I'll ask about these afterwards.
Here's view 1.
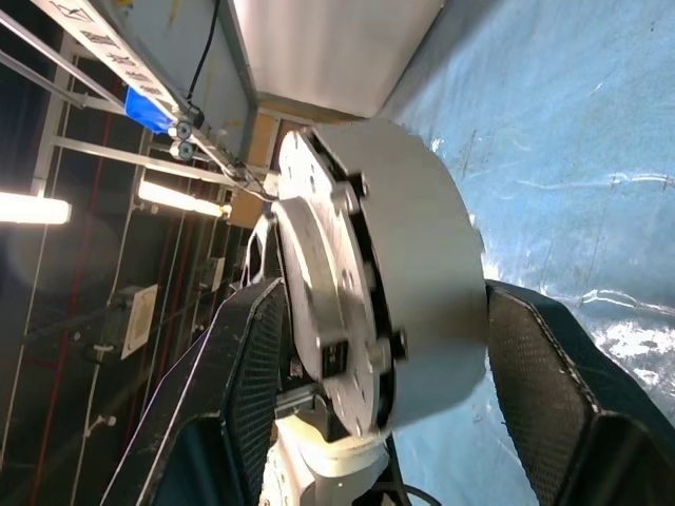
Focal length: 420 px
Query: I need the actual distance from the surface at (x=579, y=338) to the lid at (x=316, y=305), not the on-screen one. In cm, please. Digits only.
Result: 5.5
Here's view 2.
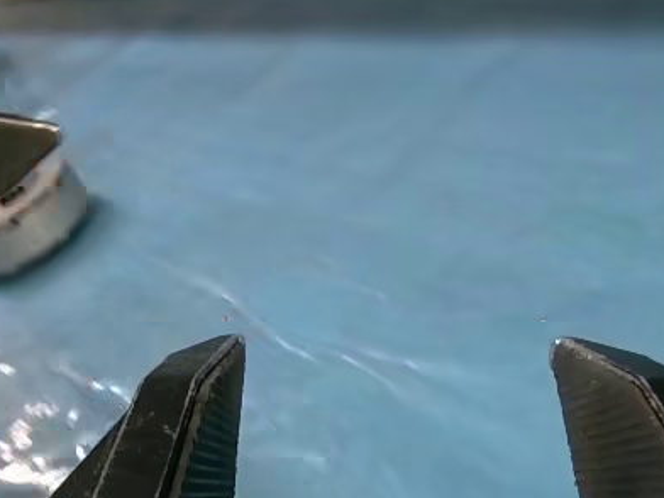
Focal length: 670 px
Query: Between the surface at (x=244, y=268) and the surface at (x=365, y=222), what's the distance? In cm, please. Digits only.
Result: 6.0
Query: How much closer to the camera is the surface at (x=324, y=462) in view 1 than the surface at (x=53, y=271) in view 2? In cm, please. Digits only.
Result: 16.8
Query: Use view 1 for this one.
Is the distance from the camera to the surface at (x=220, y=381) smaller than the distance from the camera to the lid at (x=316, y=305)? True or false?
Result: True.
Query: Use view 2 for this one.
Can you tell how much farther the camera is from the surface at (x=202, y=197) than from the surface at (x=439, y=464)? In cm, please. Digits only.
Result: 18.7
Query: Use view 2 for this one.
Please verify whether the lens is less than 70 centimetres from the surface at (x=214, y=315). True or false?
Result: True.
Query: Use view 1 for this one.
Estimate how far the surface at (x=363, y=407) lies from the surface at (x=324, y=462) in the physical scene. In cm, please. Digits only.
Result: 12.7
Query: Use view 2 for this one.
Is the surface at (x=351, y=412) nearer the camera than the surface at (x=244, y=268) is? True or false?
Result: True.
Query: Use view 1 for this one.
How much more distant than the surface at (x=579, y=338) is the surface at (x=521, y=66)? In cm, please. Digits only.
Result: 29.1
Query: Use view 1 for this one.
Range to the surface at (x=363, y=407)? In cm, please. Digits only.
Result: 10.0
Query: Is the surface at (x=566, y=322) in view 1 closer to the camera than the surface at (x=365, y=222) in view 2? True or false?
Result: True.
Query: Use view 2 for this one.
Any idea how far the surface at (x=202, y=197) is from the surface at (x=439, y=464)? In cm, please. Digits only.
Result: 23.5
